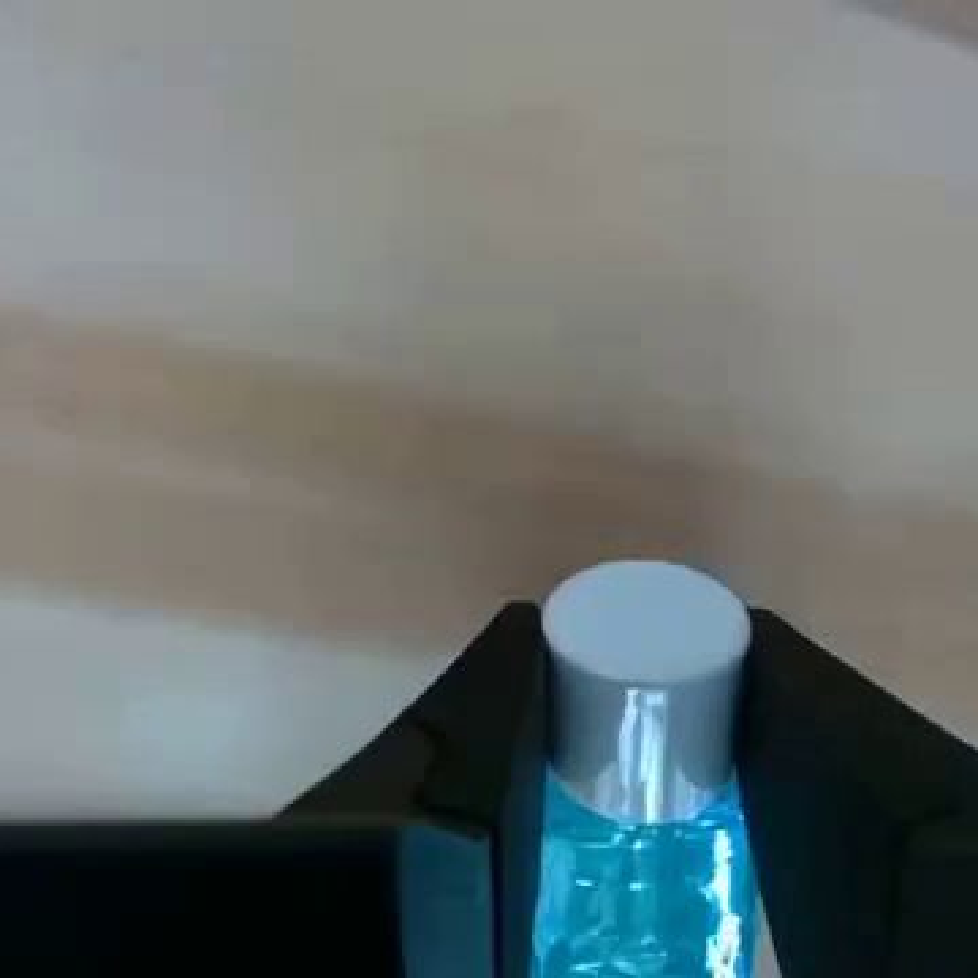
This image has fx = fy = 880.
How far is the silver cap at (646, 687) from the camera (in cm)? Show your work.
True size ≈ 2.8 cm
Edge pixels: (646, 560), (646, 821)
Apparent size = 821 − 560 = 261 px
Distance = focal length × true size ÷ apparent size = 880 × 2.8 ÷ 261 = 9.4 cm
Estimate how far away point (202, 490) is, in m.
0.11
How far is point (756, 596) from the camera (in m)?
0.12
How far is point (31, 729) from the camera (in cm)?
11.7
